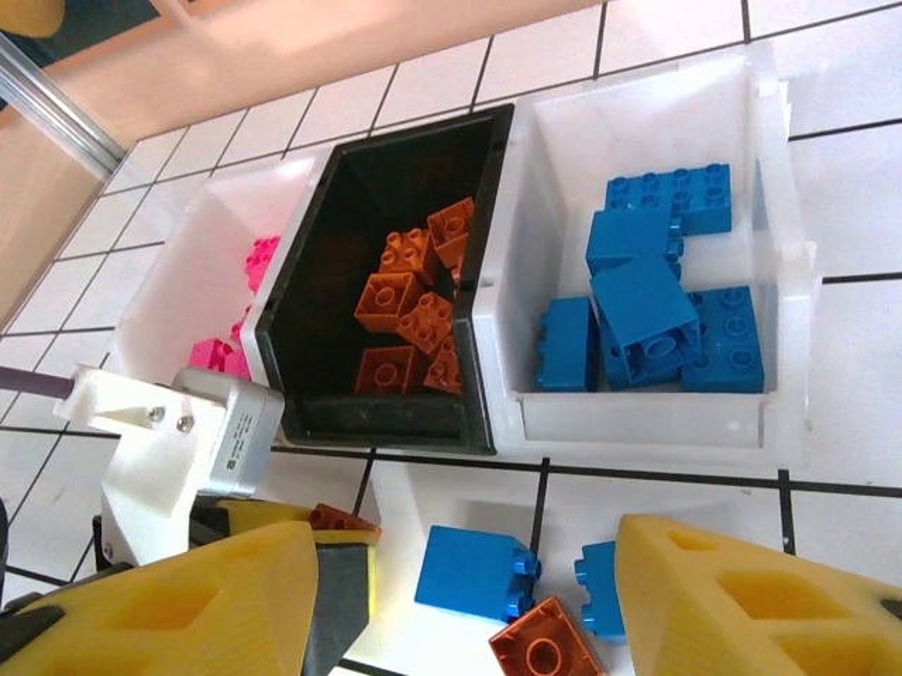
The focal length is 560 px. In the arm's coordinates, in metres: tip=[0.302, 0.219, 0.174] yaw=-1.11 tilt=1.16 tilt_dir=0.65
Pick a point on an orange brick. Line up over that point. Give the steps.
Orange brick: at (543, 649)
Where the gripper would land: (631, 669)
Offset right in the picture ≈ -0.029 m
Offset up in the picture ≈ 0.005 m
Picture right, in the arm's axes = (cos(yaw), sin(yaw)) = (cos(-1.11), sin(-1.11)) = (0.445, -0.896)
Picture up, in the arm's axes = (-sin(yaw), cos(yaw)) = (0.896, 0.445)
Move = offset right · picture right + offset up · picture up = -0.029 · (0.445, -0.896) + 0.005 · (0.896, 0.445) = (-0.008, 0.028) m
Goal = tip + move = (0.302, 0.219) + (-0.008, 0.028) = (0.294, 0.247) m
Length of the move = √((-0.008)² + 0.028²) = 0.029 m
Already lined up (within 0.02 m)? 0.029 ≥ 0.02, so no
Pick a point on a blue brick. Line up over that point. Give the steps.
Blue brick: at (477, 572)
Where the gripper would land: (631, 669)
Offset right in the picture ≈ -0.049 m
Offset up in the picture ≈ 0.033 m
Picture right, in the arm's axes = (cos(yaw), sin(yaw)) = (cos(-1.11), sin(-1.11)) = (0.445, -0.896)
Picture up, in the arm's axes = (-sin(yaw), cos(yaw)) = (0.896, 0.445)
Move = offset right · picture right + offset up · picture up = -0.049 · (0.445, -0.896) + 0.033 · (0.896, 0.445) = (0.008, 0.059) m
Goal = tip + move = (0.302, 0.219) + (0.008, 0.059) = (0.310, 0.278) m
Length of the move = √(0.008² + 0.059²) = 0.060 m
Already lined up (within 0.02 m)? 0.060 ≥ 0.02, so no
